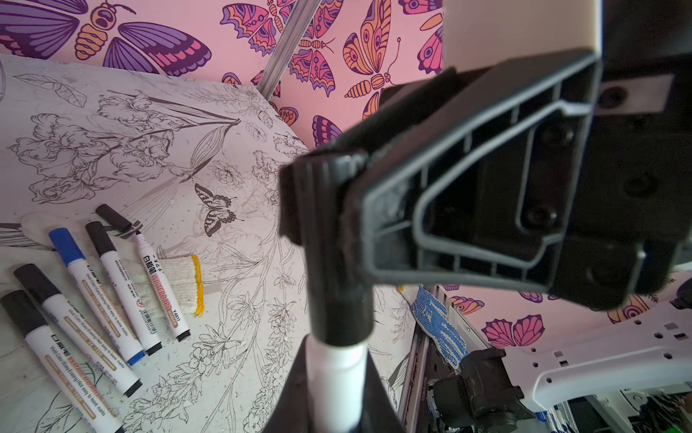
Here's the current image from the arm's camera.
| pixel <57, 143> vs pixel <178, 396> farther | pixel <57, 143> |
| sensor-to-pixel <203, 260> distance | 12.6 inches |
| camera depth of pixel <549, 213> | 2.8 inches |
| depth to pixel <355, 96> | 24.8 inches |
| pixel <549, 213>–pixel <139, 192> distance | 15.9 inches |
